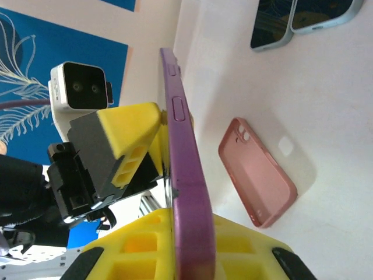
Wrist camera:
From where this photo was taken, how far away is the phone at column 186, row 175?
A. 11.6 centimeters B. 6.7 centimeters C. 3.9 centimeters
B.
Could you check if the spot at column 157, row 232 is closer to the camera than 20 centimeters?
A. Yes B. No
A.
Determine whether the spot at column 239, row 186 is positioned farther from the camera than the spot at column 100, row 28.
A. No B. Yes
A.
